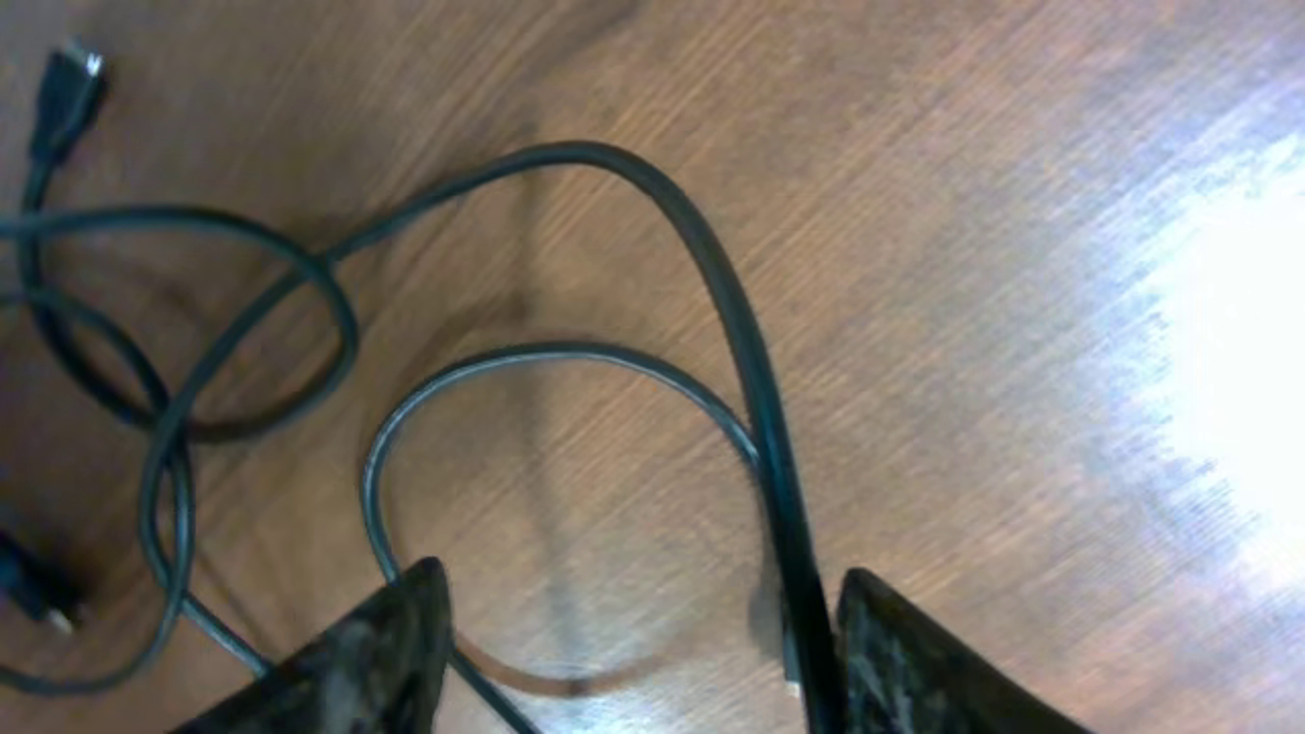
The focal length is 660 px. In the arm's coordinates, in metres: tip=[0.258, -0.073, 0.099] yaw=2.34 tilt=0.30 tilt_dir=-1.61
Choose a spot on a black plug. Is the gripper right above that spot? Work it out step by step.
Black plug: at (70, 98)
Going straight down, the gripper lands at: (725, 404)
Offset right in the picture ≈ -0.216 m
Offset up in the picture ≈ 0.093 m
Picture right, in the arm's axes = (cos(yaw), sin(yaw)) = (cos(2.34), sin(2.34)) = (-0.696, 0.718)
Picture up, in the arm's axes = (-sin(yaw), cos(yaw)) = (-0.718, -0.696)
Move = offset right × picture right + offset up × picture up = -0.216 × (-0.696, 0.718) + 0.093 × (-0.718, -0.696) = (0.084, -0.220) m
Goal = tip + move = (0.258, -0.073) + (0.084, -0.220) = (0.342, -0.293) m
Length of the move = √(0.084² + (-0.220)²) = 0.235 m
Lined up (within 0.02 m)? 0.235 ≥ 0.02, so no
